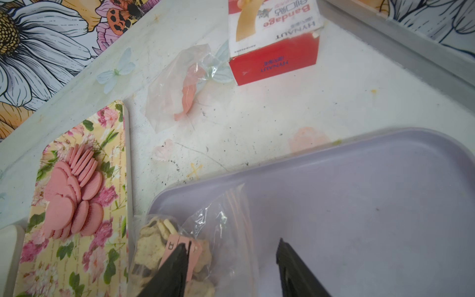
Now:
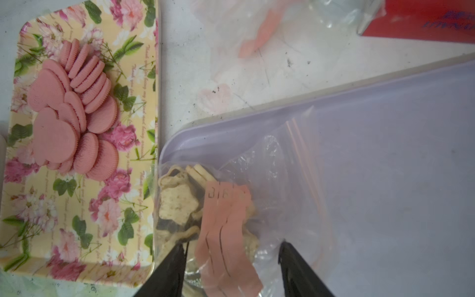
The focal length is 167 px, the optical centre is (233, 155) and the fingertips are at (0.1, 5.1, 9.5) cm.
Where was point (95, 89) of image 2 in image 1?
[86, 169]
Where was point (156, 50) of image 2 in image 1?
[124, 133]
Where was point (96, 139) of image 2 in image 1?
[87, 203]
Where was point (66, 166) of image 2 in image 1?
[66, 231]
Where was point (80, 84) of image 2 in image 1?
[77, 169]
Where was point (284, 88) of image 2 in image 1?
[204, 129]
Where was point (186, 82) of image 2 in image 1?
[145, 146]
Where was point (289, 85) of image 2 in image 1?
[206, 125]
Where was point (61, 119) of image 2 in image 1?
[64, 197]
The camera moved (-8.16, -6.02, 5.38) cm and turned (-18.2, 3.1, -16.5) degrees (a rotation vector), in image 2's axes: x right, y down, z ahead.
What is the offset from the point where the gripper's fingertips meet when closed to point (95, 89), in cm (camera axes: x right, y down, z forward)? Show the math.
Same point in image 1: (86, 169)
Lens distortion: small
Corrected for the turn = (86, 169) rotated by (18.2, -3.1, 16.5) degrees = (69, 65)
Parallax in x = 69 - 95 = -26 px
Pixels from centre = 69 - 233 = -164 px
Depth = (focal length * move right - pixels from centre * move ahead) / parallax = (167 * (-8.16) - (-164) * 5.38) / (-26) = (-1362.72 - (-882.32)) / (-26) = -480.4 / (-26) = 18.5 cm
Right of the camera ≈ -15.3 cm
Down from the camera ≈ -6.8 cm
From the fingertips = (right, down, depth) - fingertips = (-15.3, -6.8, 18.5) - (0.1, 5.1, 9.5) = (-15.4, -11.9, 9.0) cm
Would closing now pinch that exact spot? no
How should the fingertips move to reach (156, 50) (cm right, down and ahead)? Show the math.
Same point in image 1: (124, 133)
Lens distortion: small
Corrected for the turn = (124, 133) rotated by (18.2, -3.1, 16.5) degrees = (116, 34)
Parallax in x = 116 - 156 = -40 px
Pixels from centre = 116 - 233 = -117 px
Depth = (focal length * move right - pixels from centre * move ahead) / parallax = (167 * (-8.16) - (-117) * 5.38) / (-40) = (-1362.72 - (-629.46)) / (-40) = -733.26 / (-40) = 18.3 cm
Right of the camera ≈ -8.4 cm
Down from the camera ≈ -10.8 cm
From the fingertips = (right, down, depth) - fingertips = (-8.4, -10.8, 18.3) - (0.1, 5.1, 9.5) = (-8.5, -15.9, 8.8) cm
Would closing now pinch that exact spot? no
